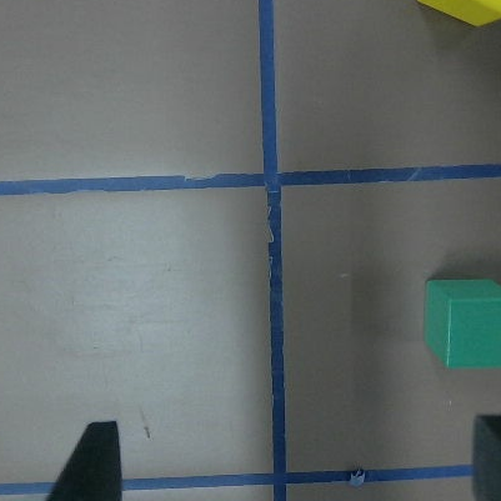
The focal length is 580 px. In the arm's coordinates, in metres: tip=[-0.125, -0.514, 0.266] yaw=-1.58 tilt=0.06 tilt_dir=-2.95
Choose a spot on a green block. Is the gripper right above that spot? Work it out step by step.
Green block: at (472, 315)
Spot straight below the gripper: (259, 238)
Offset right in the image ≈ 0.143 m
Offset up in the image ≈ -0.045 m
Image right, in the arm's axes = (cos(yaw), sin(yaw)) = (cos(-1.58), sin(-1.58)) = (-0.009, -1.000)
Image up, in the arm's axes = (-sin(yaw), cos(yaw)) = (1.000, -0.009)
Move = offset right · image right + offset up · image up = 0.143 · (-0.009, -1.000) + (-0.045) · (1.000, -0.009) = (-0.046, -0.143) m
New position = tip + move = (-0.125, -0.514) + (-0.046, -0.143) = (-0.171, -0.657) m
Distance to move = √((-0.046)² + (-0.143)²) = 0.150 m
Lined up (within 0.02 m)? 0.150 ≥ 0.02, so no
